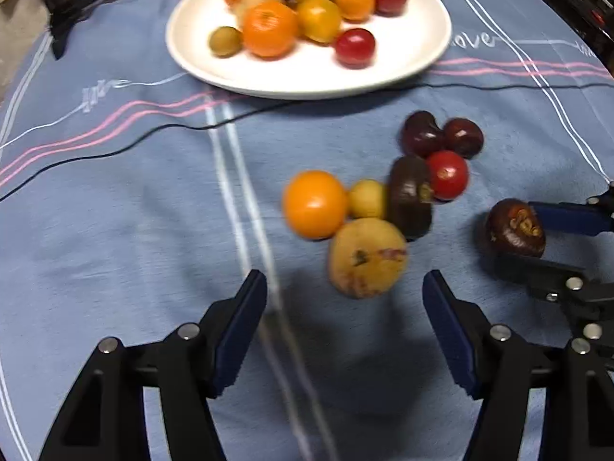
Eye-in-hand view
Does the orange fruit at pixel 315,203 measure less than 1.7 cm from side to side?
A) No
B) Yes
A
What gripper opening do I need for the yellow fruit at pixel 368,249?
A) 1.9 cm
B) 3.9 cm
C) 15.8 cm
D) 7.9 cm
B
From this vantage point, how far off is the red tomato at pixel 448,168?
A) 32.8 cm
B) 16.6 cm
B
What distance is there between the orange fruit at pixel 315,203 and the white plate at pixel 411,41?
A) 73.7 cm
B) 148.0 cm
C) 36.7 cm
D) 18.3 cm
D
